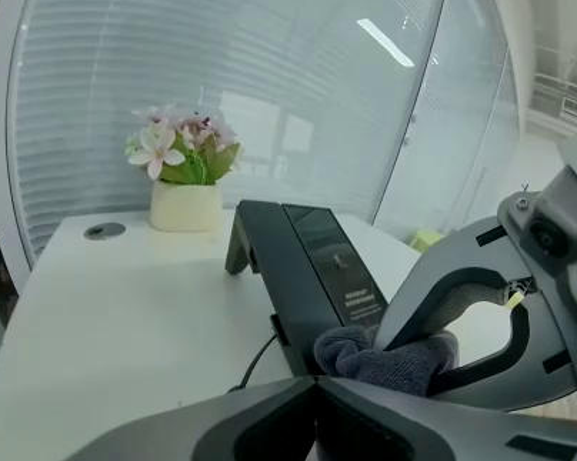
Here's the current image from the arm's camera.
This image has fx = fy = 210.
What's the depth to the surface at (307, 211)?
Estimated at 24.5 centimeters.
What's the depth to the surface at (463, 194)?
Estimated at 133.2 centimeters.
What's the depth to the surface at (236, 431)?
Estimated at 4.6 centimeters.
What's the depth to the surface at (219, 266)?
Estimated at 28.3 centimeters.
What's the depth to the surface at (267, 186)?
Estimated at 56.8 centimeters.
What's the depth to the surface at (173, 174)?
Estimated at 32.3 centimeters.
